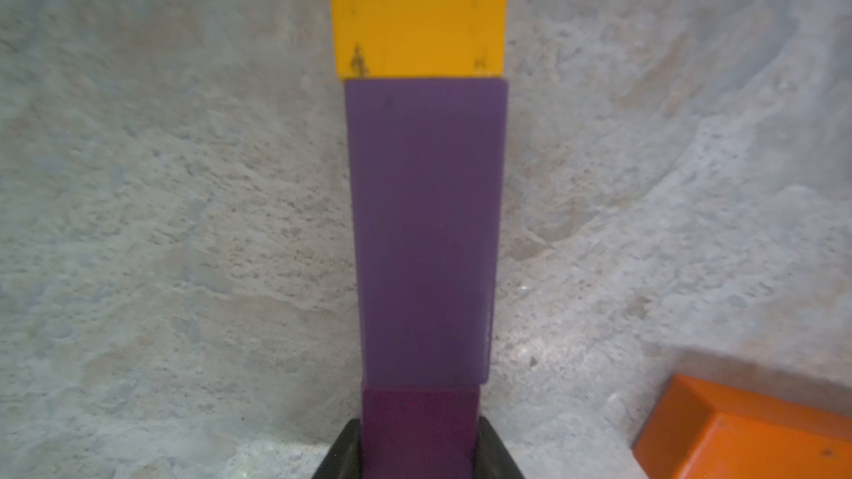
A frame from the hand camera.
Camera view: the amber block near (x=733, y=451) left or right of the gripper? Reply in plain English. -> From the hand's current position, the amber block near (x=733, y=451) is to the right.
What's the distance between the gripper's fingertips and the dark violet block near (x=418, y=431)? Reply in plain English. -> The dark violet block near (x=418, y=431) sits 0.021 metres from the gripper's fingertips.
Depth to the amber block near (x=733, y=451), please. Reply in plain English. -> The amber block near (x=733, y=451) appears at a camera distance of 0.079 metres.
